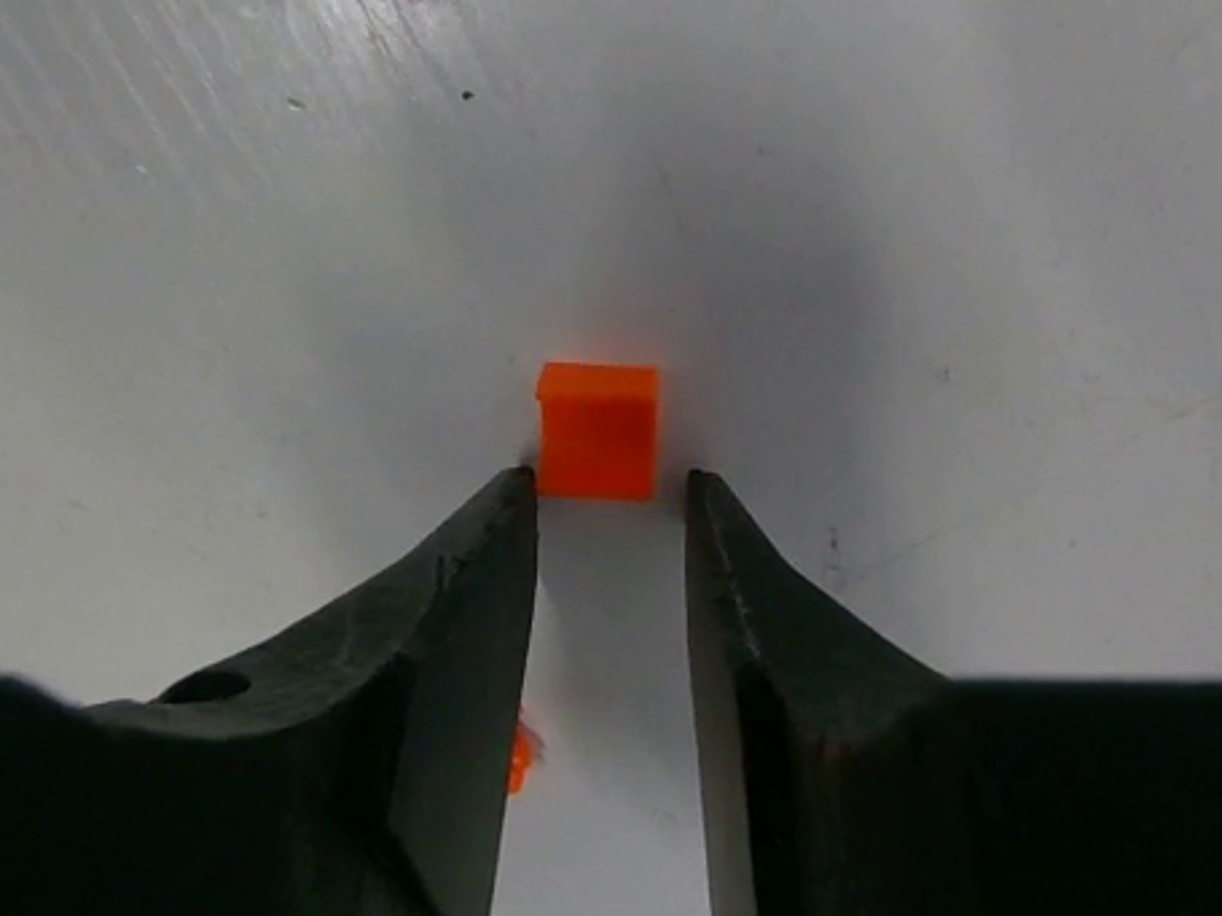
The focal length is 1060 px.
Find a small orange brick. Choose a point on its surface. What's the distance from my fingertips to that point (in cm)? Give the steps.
Where the fingertips would meet: at (606, 496), depth ≈ 14.9 cm
Small orange brick: at (597, 431), depth ≈ 14.2 cm
Forward = object depth - fingertip depth = 14.2 - 14.9 = -0.7 cm
Right of the fingertips ≈ -0.1 cm
Down from the fingertips ≈ -1.0 cm
Straight-line distance = sqrt(forward^2 + right^2 + down^2) = sqrt((-0.7)^2 + (-0.1)^2 + (-1.0)^2) = 1.2 cm
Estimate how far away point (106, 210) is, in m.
0.139
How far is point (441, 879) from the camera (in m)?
0.089
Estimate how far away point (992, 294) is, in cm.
13.6
